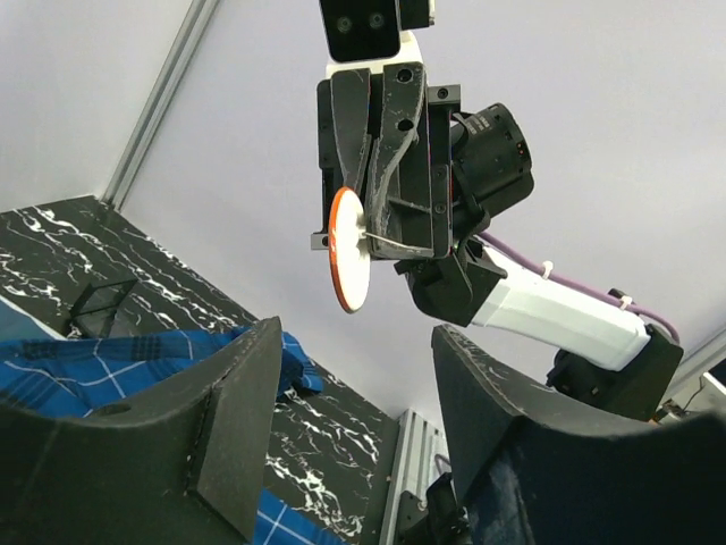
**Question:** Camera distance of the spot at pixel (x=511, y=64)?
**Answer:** The camera is 660 millimeters from the spot at pixel (x=511, y=64).

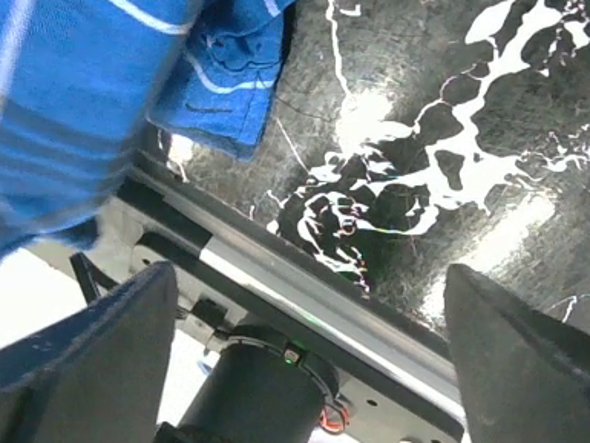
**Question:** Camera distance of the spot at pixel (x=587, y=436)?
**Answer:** The camera is 68 millimeters from the spot at pixel (x=587, y=436).

